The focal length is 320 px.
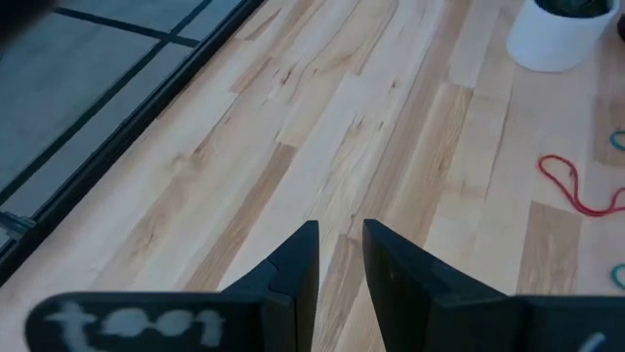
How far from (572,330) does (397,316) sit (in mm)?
41

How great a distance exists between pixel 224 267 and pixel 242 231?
4.3 centimetres

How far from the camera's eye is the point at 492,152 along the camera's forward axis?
0.37 m

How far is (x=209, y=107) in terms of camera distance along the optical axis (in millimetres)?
459

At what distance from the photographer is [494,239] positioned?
31.6 centimetres

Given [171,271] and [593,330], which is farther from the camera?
[171,271]

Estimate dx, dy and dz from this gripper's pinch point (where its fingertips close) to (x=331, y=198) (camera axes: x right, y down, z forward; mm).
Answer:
(9, 3, 250)

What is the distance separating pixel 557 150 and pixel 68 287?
1.853ft

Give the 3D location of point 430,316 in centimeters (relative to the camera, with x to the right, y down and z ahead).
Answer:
(2.2, 2.6, 5.9)

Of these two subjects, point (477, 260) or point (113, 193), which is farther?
point (113, 193)

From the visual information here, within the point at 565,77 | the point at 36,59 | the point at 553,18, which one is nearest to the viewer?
the point at 553,18

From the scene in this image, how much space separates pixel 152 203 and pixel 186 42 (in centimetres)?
196.2

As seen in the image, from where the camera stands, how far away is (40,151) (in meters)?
1.62

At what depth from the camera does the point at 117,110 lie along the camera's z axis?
5.632 feet

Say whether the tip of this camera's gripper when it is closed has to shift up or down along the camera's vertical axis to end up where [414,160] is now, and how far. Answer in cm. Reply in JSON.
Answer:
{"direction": "up", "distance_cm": 4.1}

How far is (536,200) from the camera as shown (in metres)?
0.33

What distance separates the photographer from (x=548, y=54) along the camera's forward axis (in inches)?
15.98

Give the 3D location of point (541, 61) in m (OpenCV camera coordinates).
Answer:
(0.302, -0.157, 0.416)

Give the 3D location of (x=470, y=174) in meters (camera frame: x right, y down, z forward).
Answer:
(0.176, -0.006, 0.357)

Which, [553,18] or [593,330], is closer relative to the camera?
[593,330]

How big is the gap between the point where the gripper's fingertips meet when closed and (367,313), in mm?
215

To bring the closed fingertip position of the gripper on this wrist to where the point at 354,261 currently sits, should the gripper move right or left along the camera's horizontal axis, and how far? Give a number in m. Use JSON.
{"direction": "right", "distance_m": 0.030}

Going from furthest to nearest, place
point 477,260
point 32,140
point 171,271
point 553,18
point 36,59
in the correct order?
point 36,59, point 32,140, point 553,18, point 171,271, point 477,260

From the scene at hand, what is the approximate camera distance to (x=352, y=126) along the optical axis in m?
0.41

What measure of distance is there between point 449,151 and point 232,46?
1.267 ft

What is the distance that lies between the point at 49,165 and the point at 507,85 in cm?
194.3

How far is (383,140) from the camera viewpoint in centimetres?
39.5
